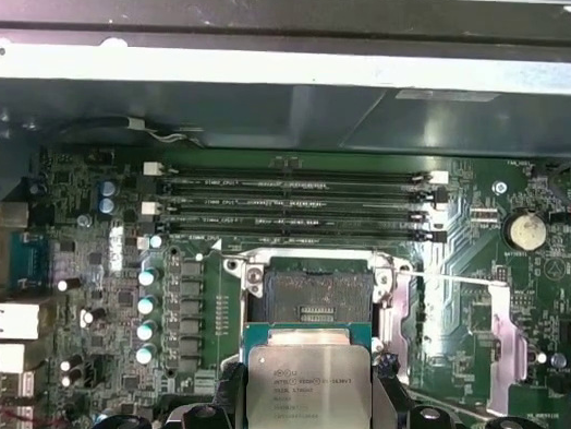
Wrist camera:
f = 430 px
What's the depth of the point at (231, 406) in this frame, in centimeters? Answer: 12.3 centimeters
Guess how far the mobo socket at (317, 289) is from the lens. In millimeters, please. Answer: 235 millimeters
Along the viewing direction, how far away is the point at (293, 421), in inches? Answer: 5.9 inches
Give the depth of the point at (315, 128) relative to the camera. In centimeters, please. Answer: 18.5 centimeters
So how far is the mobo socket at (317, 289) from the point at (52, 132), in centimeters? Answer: 14.9 centimeters
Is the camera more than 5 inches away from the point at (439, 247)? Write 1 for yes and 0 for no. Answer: 1
